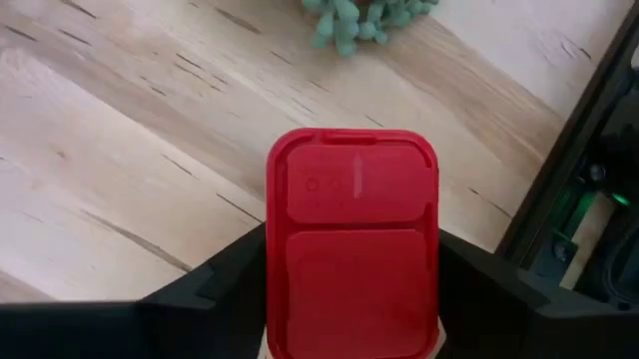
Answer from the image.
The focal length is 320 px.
Comparing the spot at (306, 176) with the spot at (484, 95), the object at greater depth is the spot at (484, 95).
Between the spot at (91, 299) and the spot at (513, 65), the greater distance from the camera belongs to the spot at (513, 65).
Straight-line distance, the spot at (107, 19) to the spot at (448, 201): 19.8cm.
The real-world distance between the spot at (397, 315) and the spot at (306, 176) is approximately 4.4cm.
The spot at (107, 19) appears at a camera distance of 15.5cm.
The spot at (448, 201) lies at roughly 18.0cm from the camera.
As the crow flies, the spot at (484, 95) to the spot at (513, 65) is 2.6cm.
